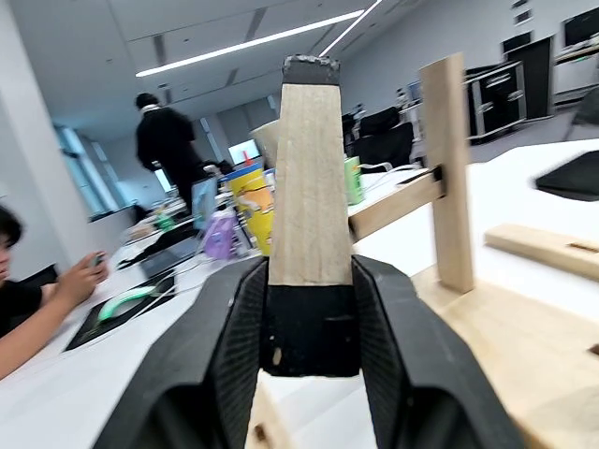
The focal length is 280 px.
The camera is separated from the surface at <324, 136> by twelve centimetres.
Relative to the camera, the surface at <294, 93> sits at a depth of fourteen centimetres.
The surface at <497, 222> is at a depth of forty-four centimetres.
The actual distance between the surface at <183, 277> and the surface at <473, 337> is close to seventy-two centimetres.
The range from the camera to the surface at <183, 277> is seventy-eight centimetres.
